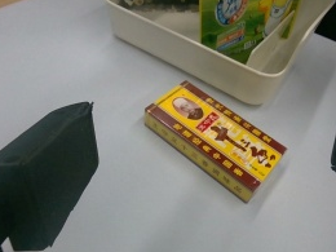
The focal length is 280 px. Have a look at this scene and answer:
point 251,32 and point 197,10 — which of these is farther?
point 197,10

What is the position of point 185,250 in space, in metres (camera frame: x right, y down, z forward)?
(0.013, 0.090, 0.202)

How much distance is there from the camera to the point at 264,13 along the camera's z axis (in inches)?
11.51

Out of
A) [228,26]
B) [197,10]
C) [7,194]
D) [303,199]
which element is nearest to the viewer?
[7,194]

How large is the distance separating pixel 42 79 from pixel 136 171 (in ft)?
0.486

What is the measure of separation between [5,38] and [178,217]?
0.950 feet

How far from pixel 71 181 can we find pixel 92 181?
0.159 meters

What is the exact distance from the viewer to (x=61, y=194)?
75mm

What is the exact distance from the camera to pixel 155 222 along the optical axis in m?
0.214

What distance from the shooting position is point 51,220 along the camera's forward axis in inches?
2.80

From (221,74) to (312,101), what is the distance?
0.401 feet

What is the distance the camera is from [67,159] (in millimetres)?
78

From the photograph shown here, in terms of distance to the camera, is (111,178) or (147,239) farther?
(111,178)

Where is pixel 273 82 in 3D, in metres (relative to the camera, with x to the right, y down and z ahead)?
(0.103, -0.043, 0.265)

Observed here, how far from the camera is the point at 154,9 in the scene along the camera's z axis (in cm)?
34.2

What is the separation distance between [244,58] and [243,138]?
4.80 inches

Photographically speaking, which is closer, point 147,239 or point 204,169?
point 147,239

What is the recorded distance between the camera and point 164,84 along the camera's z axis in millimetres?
315

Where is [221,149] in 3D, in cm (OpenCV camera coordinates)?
(4.6, 2.0, 23.5)

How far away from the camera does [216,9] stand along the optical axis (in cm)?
26.1

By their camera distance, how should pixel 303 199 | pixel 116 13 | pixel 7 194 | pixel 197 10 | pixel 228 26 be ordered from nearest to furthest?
pixel 7 194
pixel 303 199
pixel 228 26
pixel 116 13
pixel 197 10

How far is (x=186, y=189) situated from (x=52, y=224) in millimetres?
171

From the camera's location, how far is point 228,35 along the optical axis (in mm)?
289
